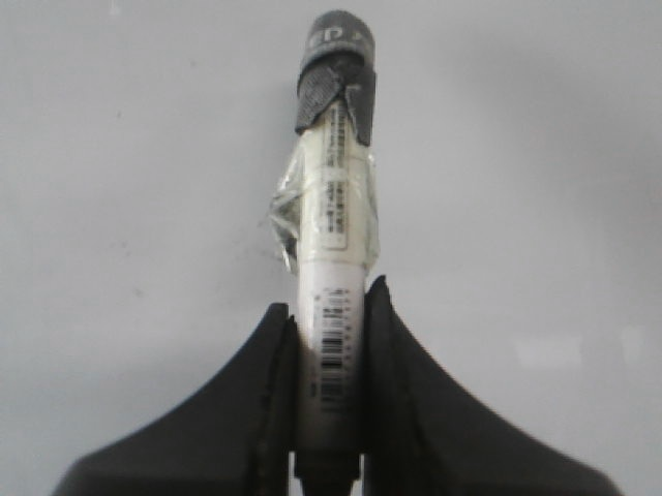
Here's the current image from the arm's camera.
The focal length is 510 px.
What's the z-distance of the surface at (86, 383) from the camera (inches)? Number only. 8.9
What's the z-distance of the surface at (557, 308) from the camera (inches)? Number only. 8.3
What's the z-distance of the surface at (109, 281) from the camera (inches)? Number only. 8.2
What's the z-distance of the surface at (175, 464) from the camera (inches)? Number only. 2.2
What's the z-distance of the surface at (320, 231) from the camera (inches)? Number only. 4.6
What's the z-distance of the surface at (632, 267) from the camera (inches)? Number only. 8.0
